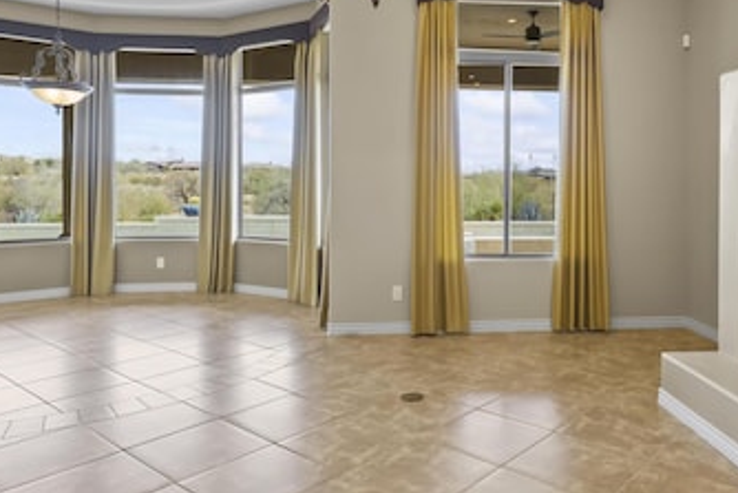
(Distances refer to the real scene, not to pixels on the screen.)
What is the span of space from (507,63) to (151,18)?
455cm

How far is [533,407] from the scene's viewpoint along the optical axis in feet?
11.0

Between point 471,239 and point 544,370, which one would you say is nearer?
point 544,370

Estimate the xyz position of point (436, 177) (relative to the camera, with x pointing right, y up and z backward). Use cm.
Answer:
(59, 59, -475)

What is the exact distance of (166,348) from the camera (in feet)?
16.2

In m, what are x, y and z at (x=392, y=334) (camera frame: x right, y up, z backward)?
(0.24, -0.72, -4.99)

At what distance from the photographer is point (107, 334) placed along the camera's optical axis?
543 cm

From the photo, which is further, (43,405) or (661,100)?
(661,100)

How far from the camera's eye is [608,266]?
4.80 metres

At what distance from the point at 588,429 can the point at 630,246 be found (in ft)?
7.62

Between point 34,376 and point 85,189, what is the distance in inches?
137

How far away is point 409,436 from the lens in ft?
10.1

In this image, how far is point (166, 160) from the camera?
7.41 metres

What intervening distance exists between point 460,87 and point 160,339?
333 centimetres

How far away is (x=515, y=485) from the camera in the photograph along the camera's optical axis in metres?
2.54

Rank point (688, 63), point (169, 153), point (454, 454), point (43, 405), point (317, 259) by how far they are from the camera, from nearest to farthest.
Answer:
point (454, 454) < point (43, 405) < point (688, 63) < point (317, 259) < point (169, 153)

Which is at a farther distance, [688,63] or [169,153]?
[169,153]

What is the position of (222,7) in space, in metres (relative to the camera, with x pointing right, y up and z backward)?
(-1.62, 2.73, -6.58)

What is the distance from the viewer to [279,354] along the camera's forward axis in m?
4.63

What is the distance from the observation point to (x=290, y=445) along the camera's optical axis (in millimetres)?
3047

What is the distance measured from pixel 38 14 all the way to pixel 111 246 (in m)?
2.75

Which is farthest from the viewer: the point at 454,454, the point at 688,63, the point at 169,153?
the point at 169,153

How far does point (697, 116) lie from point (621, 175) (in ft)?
2.61
